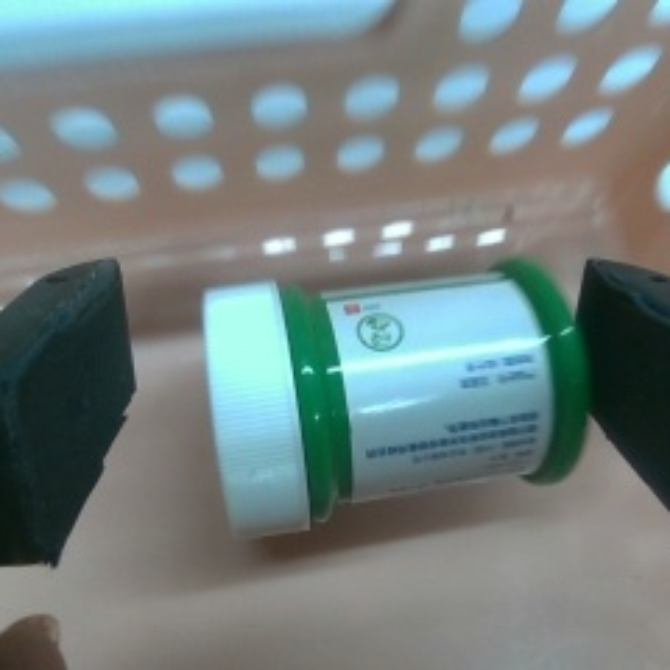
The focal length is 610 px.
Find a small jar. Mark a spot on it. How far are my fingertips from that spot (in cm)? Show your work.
Where the fingertips would meet: pixel (348, 309), depth: about 10.8 cm
Small jar: pixel (397, 389), depth: about 9.0 cm
Forward = object depth - fingertip depth = 9.0 - 10.8 = -1.8 cm
Right of the fingertips: about 0.7 cm
Down from the fingertips: about 1.3 cm
Distance = sqrt(forward^2 + right^2 + down^2) = sqrt((-1.8)^2 + 0.7^2 + 1.3^2) = 2.3 cm
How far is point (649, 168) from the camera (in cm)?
12.0
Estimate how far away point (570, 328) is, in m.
0.088
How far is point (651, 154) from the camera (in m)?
0.118
